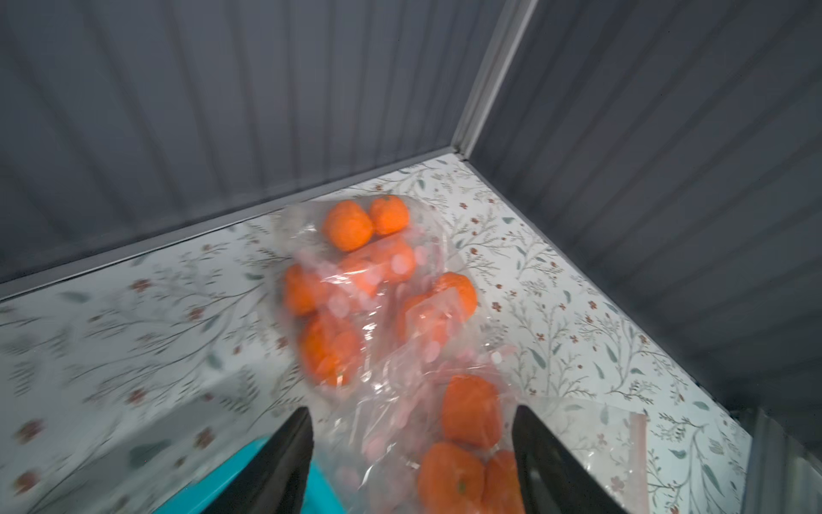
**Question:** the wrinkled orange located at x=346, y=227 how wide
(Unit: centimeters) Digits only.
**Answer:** 6

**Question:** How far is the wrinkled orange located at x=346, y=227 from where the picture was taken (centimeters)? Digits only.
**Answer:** 39

